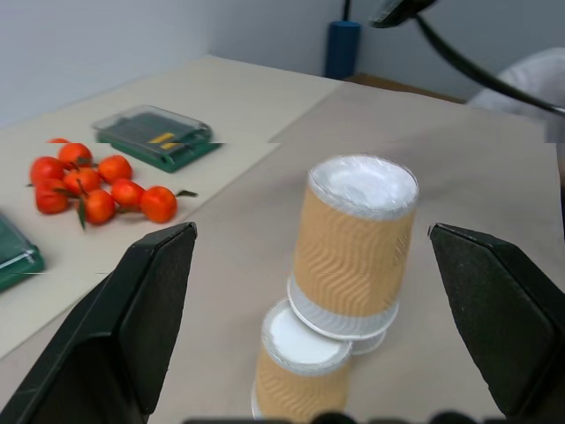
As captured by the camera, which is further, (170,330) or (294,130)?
(294,130)

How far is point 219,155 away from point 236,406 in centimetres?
36.5

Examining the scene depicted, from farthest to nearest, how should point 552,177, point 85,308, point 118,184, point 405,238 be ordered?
1. point 552,177
2. point 118,184
3. point 405,238
4. point 85,308

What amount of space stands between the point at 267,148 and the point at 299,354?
391 mm

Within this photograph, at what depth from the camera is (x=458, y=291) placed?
8.8cm

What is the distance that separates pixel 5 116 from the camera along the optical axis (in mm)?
559

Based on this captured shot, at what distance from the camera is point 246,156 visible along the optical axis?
519 mm

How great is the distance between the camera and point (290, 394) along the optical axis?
201 millimetres

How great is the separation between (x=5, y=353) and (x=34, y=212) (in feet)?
0.627

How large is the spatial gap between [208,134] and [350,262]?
16.12 inches

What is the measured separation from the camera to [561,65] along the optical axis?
0.806m

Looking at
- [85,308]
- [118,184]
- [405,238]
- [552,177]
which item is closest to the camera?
[85,308]

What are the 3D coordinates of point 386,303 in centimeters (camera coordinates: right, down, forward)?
(5.6, 4.8, 18.9)

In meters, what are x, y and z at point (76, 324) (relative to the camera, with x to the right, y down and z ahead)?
(-0.036, 0.019, 0.060)

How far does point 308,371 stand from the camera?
0.619 feet

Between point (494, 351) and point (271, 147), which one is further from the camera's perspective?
point (271, 147)

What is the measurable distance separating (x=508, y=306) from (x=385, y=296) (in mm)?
118

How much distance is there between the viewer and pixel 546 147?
0.551 metres

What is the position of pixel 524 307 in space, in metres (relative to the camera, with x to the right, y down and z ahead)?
(0.047, 0.018, 0.066)

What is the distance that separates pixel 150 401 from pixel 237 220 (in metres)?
0.331

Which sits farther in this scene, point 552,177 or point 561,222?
point 552,177

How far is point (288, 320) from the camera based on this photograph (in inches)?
8.20

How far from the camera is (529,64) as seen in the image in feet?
2.782
